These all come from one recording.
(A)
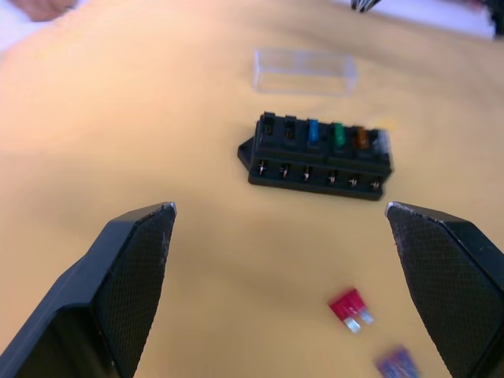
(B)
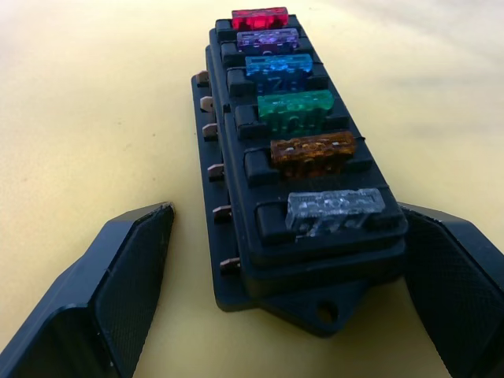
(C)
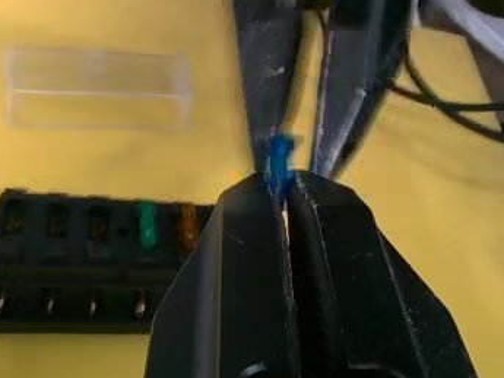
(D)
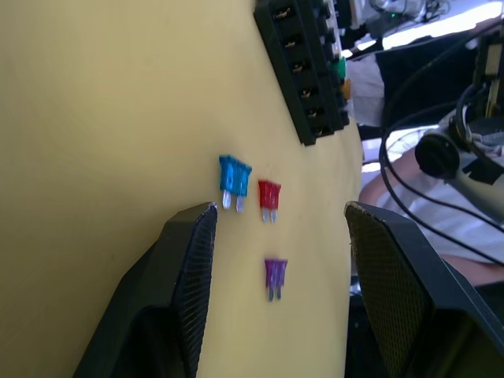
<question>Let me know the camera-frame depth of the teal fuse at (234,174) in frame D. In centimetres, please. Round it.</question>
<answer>13 cm.</answer>
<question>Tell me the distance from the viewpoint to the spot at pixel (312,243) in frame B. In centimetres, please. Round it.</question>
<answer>7 cm.</answer>
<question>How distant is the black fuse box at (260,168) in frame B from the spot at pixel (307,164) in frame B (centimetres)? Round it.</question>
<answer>1 cm.</answer>
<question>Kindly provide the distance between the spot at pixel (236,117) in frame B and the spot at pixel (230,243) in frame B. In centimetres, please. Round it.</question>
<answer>4 cm.</answer>
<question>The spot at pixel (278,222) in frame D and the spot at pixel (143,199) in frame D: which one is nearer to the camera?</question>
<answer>The spot at pixel (143,199) in frame D.</answer>
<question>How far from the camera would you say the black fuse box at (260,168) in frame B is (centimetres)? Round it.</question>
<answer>8 cm.</answer>
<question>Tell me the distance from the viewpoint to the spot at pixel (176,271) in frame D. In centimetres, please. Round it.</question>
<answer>6 cm.</answer>
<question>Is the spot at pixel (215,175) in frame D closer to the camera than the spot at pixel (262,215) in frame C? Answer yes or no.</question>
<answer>No.</answer>
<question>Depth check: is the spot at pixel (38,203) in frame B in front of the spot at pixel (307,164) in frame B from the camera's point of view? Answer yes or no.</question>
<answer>No.</answer>
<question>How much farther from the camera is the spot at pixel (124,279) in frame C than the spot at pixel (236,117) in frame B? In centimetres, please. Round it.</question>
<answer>12 cm.</answer>
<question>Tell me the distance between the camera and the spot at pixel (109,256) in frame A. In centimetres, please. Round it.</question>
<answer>6 cm.</answer>
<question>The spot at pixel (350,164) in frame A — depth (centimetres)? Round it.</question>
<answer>21 cm.</answer>
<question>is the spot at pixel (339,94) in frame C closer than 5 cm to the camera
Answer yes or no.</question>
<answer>No.</answer>
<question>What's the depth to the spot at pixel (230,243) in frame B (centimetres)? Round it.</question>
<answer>9 cm.</answer>
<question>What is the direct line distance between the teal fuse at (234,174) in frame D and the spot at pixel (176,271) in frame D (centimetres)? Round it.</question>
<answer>7 cm.</answer>
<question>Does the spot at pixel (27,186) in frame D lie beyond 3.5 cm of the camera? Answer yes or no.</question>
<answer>Yes.</answer>
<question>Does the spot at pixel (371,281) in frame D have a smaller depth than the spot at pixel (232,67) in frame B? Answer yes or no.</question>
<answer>Yes.</answer>
